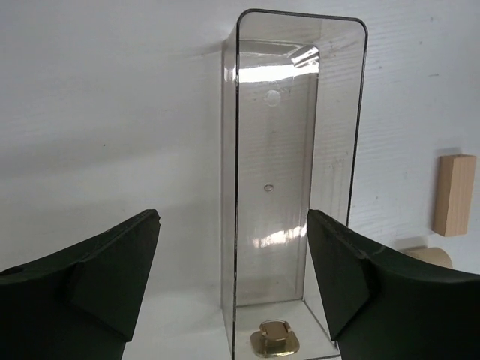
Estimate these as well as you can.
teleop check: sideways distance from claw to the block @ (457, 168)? Right: 19.8 cm.
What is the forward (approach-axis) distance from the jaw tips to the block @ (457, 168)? 9.1 cm.
